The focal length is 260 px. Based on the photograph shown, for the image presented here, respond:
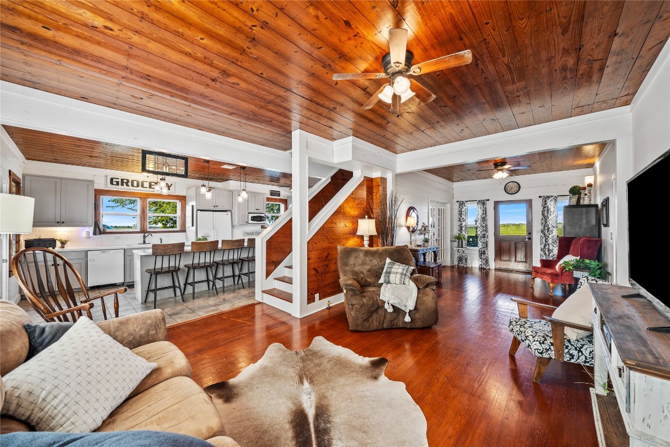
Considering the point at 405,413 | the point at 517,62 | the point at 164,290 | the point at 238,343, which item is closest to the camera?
the point at 405,413

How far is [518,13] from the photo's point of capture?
172 centimetres

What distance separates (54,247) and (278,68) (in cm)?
587

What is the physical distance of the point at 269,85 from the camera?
8.52ft

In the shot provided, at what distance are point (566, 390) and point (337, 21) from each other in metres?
3.28

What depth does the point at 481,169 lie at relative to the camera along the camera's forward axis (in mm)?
6199

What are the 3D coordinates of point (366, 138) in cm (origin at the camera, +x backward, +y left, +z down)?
(-423, -51, -137)

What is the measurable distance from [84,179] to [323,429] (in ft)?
22.2

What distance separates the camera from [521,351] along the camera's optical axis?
8.92 ft

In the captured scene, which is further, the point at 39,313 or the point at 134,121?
the point at 134,121

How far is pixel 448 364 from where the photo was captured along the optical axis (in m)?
2.47

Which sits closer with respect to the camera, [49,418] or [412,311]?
[49,418]

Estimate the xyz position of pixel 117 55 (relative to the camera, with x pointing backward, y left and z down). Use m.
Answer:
(-2.10, 1.75, -1.35)

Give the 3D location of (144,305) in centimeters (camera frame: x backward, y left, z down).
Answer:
(-437, 319, 137)

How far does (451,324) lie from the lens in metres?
3.43

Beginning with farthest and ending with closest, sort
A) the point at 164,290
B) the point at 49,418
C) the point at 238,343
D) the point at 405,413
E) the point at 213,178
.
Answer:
the point at 213,178, the point at 164,290, the point at 238,343, the point at 405,413, the point at 49,418

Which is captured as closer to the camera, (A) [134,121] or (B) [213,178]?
(A) [134,121]

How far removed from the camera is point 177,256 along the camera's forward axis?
4.80m

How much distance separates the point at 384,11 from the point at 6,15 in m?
2.43

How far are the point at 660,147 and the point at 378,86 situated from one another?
242 cm

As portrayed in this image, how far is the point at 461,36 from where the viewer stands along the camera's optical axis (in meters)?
1.92

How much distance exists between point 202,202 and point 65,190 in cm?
248

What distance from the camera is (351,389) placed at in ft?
6.84
